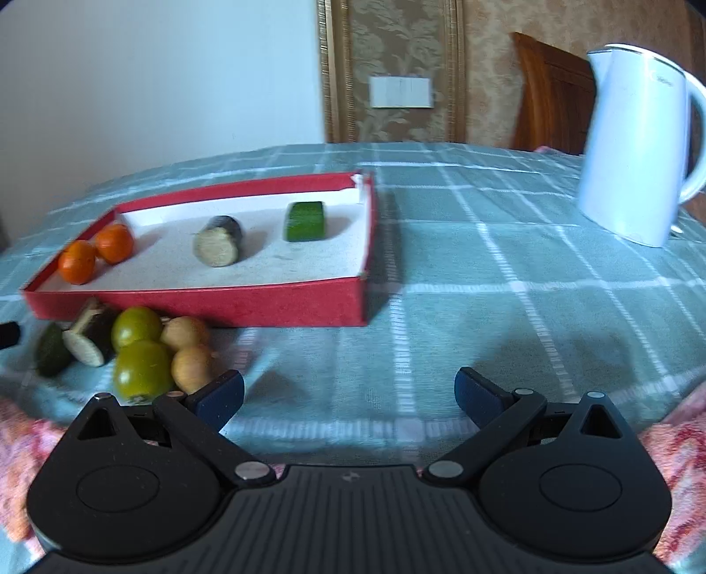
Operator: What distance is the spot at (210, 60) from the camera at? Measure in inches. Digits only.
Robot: 26.0
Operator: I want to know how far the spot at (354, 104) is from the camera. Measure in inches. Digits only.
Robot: 29.7
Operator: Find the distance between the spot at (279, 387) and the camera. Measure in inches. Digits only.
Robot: 6.3
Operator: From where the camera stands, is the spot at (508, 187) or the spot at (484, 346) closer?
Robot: spot at (484, 346)
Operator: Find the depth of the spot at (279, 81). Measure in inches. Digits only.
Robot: 29.4
